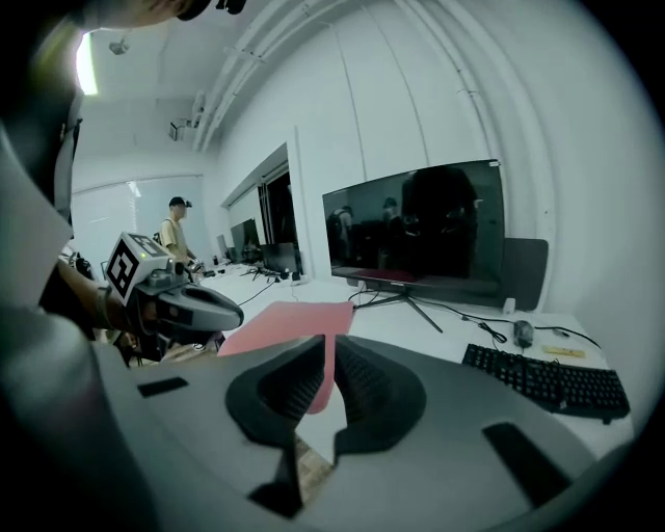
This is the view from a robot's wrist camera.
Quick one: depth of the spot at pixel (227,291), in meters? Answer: 0.979 meters
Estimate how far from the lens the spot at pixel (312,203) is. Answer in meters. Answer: 0.993 meters
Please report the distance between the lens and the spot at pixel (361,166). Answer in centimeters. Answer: 72.8 centimeters
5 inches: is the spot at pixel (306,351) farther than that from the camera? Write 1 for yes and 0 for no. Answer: 0
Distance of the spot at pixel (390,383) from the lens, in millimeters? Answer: 61 millimeters
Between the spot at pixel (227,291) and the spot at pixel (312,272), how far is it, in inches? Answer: 24.8 inches
